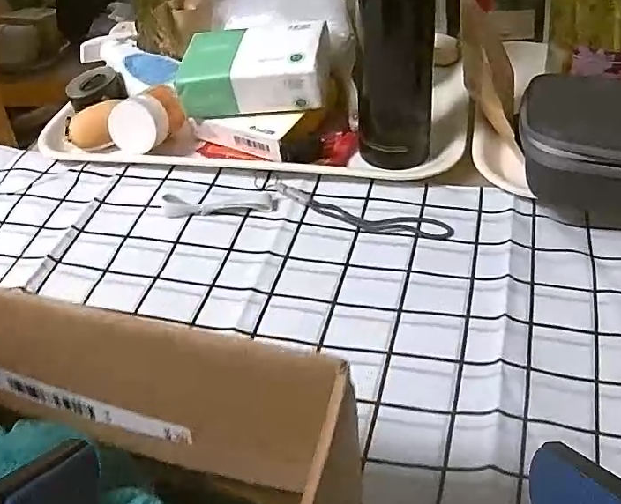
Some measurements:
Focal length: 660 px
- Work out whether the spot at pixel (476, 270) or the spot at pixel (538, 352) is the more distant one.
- the spot at pixel (476, 270)
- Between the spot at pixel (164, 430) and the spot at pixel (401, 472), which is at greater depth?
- the spot at pixel (401, 472)
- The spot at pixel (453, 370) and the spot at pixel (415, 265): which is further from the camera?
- the spot at pixel (415, 265)
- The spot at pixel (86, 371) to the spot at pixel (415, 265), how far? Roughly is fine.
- 28 centimeters
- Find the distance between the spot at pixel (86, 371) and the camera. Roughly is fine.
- 26 centimeters
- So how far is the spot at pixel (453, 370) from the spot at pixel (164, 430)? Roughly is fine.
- 21 centimeters
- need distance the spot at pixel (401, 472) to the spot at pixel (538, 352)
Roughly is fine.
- 13 centimeters
